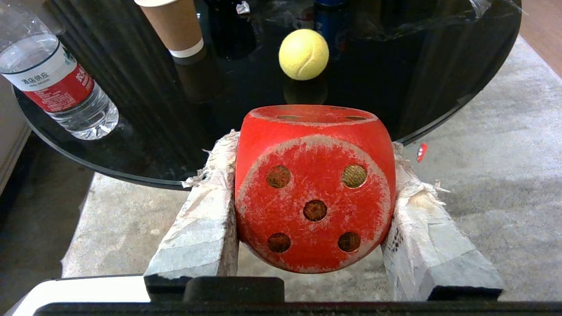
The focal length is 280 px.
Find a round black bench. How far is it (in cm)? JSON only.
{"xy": [132, 173], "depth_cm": 34.0}
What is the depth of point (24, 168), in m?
0.926
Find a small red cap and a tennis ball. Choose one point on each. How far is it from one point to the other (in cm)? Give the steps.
Small red cap: at (421, 152), depth ≈ 79.1 cm
Tennis ball: at (303, 54), depth ≈ 34.6 cm
Offset across the image ≈ 38.1 cm
Depth offset = 79.1 - 34.6 = 44.5 cm
Straight-line distance = √(offset across the image² + depth offset²) = √(38.1² + 44.5²) = 58.6 cm
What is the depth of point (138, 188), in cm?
84.5
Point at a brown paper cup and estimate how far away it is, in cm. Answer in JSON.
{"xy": [175, 26], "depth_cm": 41.0}
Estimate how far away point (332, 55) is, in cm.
42.2
